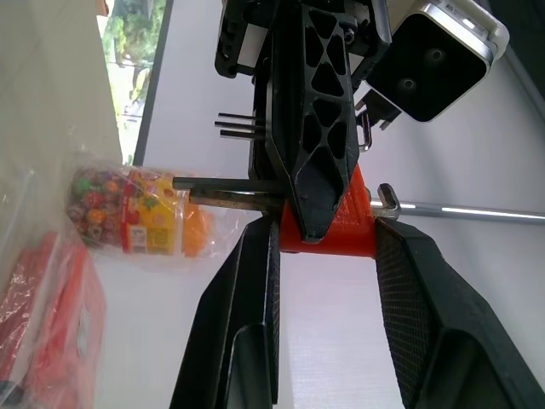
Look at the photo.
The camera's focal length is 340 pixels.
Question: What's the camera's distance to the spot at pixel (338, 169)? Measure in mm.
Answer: 90 millimetres

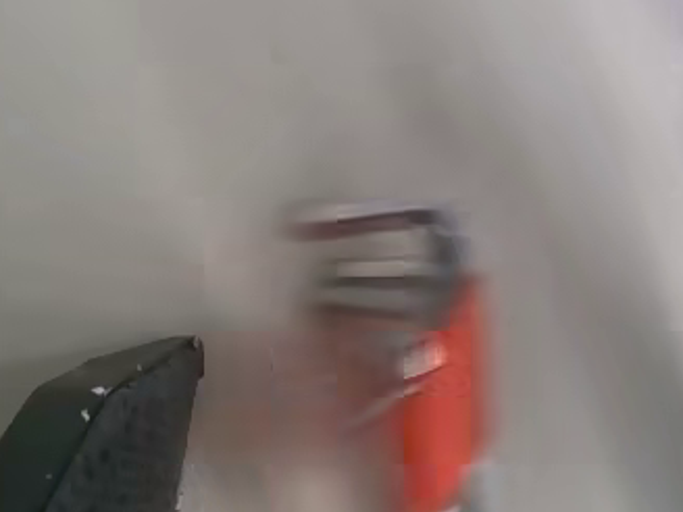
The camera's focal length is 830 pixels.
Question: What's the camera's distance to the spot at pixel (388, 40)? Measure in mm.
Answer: 150 millimetres

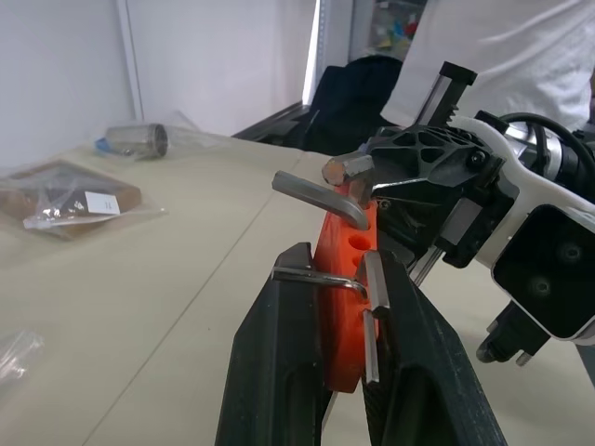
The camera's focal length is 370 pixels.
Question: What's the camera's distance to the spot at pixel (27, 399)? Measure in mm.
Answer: 274 millimetres

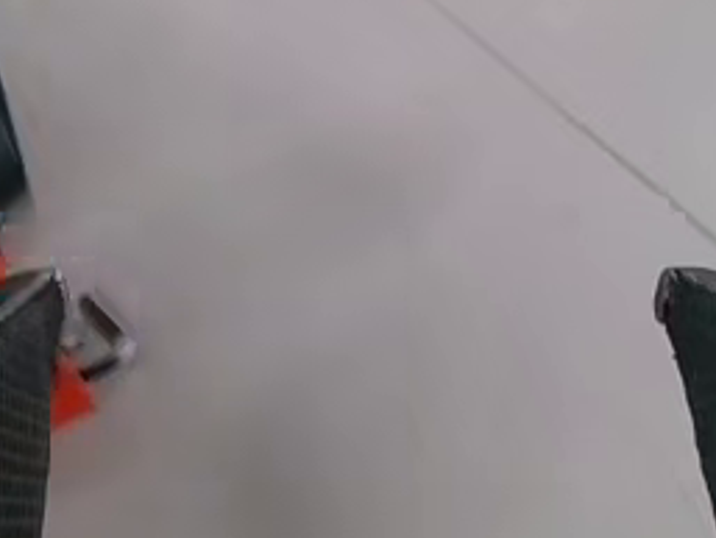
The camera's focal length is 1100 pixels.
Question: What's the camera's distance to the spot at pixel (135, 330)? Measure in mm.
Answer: 223 millimetres

